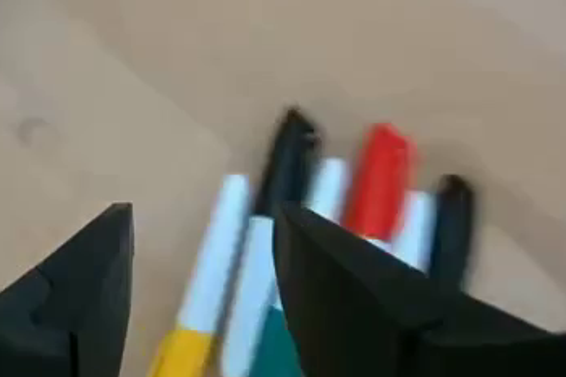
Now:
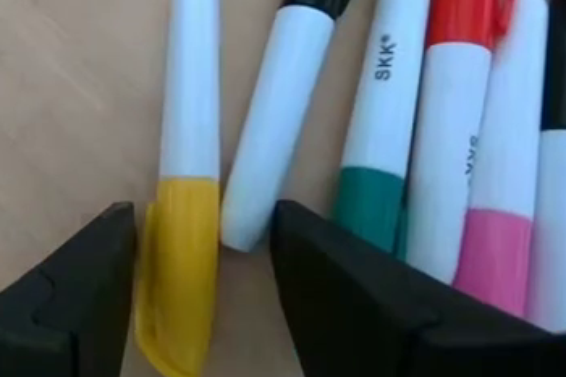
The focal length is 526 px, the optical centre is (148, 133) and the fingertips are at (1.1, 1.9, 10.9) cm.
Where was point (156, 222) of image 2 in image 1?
[163, 356]
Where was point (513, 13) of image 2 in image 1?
[405, 213]
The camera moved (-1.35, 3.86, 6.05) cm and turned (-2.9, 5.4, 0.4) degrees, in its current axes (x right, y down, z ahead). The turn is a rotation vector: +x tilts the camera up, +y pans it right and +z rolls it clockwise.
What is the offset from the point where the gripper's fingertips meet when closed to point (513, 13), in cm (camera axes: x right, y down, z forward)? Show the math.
In image 1: (405, 213)
Lens distortion: small
With the camera's turn undone = (405, 213) rotated by (2.9, -5.4, -0.4) degrees = (345, 182)
Disparity in y = 182 - 13 = 169 px
Pixels from centre = 182 - 133 = 49 px
Depth = (focal length · move down - pixels from centre · move ahead) / disparity = (526 · 3.86 - 49 · 6.05) / 169 = (2030.36 - 296.45) / 169 = 1733.91 / 169 = 10.3 cm
Right of the camera = (x - centre x) · depth / focal length = (513 - 148) · 10.3 / 526 = 7.1 cm
Down from the camera = (y - centre y) · depth / focal length = (13 - 133) · 10.3 / 526 = -2.3 cm
From the fingertips = (right, down, depth) - fingertips = (7.1, -2.3, 10.3) - (1.1, 1.9, 10.9) = (6.0, -4.2, -0.6) cm
Is that point where the fingertips would close? no
